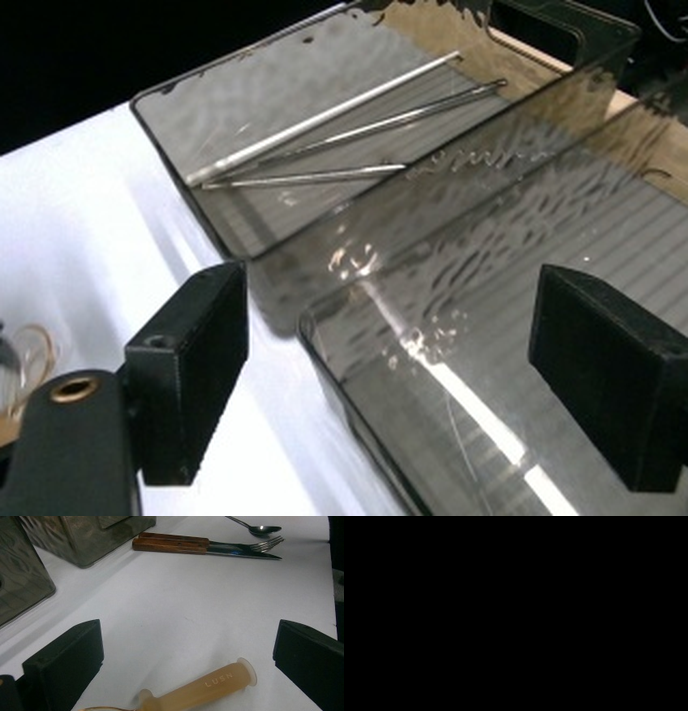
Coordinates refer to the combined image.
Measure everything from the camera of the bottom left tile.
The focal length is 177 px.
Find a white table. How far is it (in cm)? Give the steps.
Pixel: (182, 597)
Endpoints: (24, 613), (334, 613)
Size in the image = 334 - 24 = 310 px
Physical size ≈ 31.3 cm
Distance = focal length × physical size / size in the image = 177 × 31.3 / 310 = 17.9 cm
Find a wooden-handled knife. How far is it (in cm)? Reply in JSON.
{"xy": [203, 549], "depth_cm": 23.5}
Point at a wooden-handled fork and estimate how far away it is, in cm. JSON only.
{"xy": [227, 543], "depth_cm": 25.2}
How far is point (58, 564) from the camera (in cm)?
20.4
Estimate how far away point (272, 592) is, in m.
0.203
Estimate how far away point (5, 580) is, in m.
0.133
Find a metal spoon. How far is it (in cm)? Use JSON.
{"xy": [261, 528], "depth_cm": 28.1}
